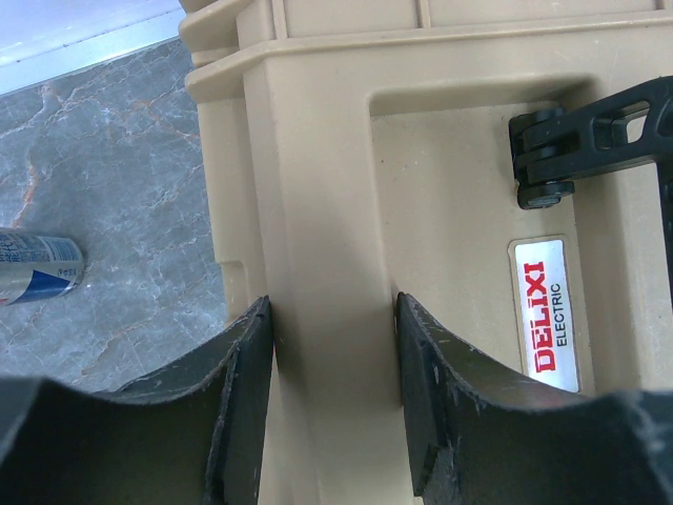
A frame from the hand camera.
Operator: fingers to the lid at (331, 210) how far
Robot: 3.6 cm.
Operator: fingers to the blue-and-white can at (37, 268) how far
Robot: 23.7 cm.
